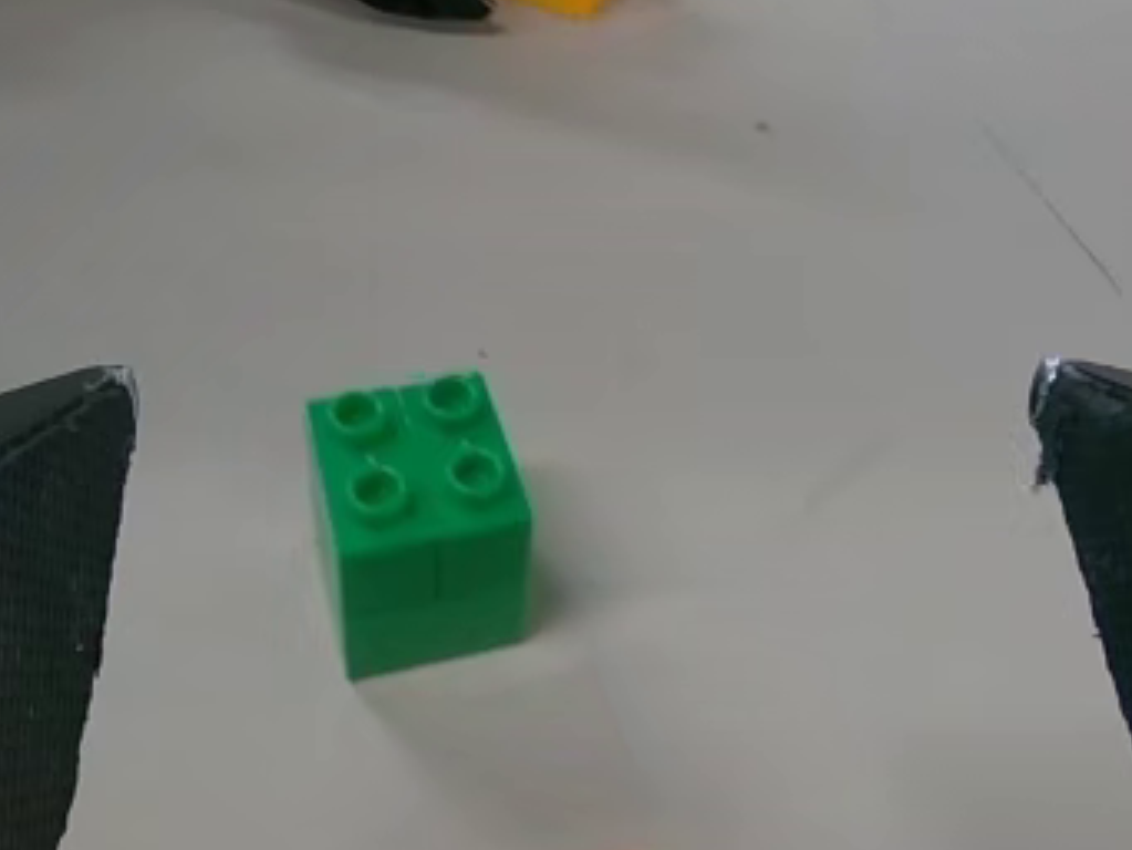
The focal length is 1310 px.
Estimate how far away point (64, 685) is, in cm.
8.5
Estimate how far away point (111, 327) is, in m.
0.277
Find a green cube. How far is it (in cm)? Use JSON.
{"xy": [423, 503], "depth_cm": 21.0}
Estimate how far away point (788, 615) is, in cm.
23.4
